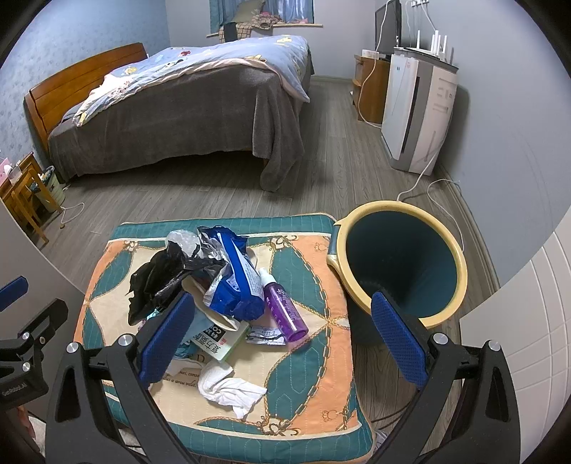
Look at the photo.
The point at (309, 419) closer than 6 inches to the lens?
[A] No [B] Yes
[A] No
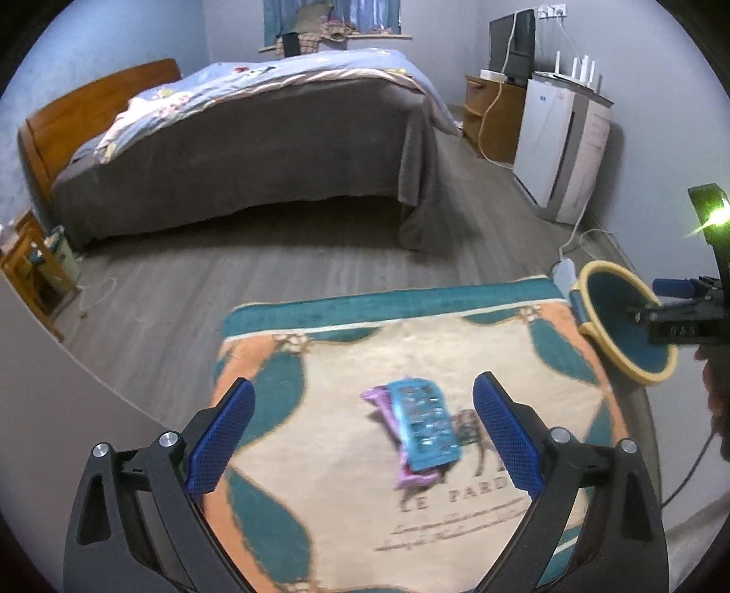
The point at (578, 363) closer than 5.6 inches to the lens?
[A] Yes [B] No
[B] No
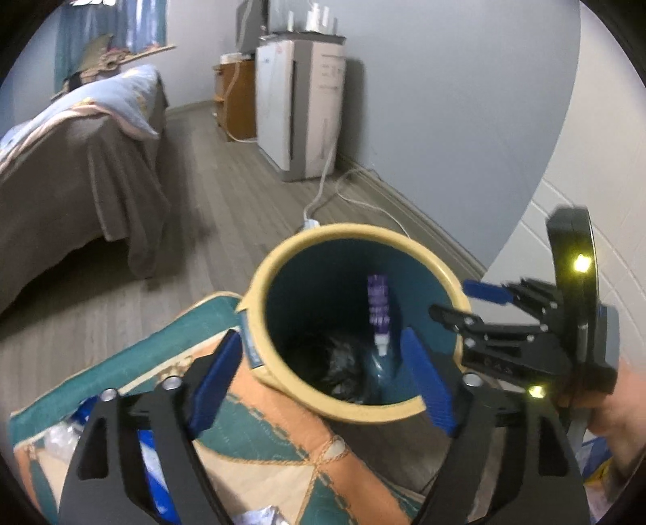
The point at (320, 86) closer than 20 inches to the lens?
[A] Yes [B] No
[B] No
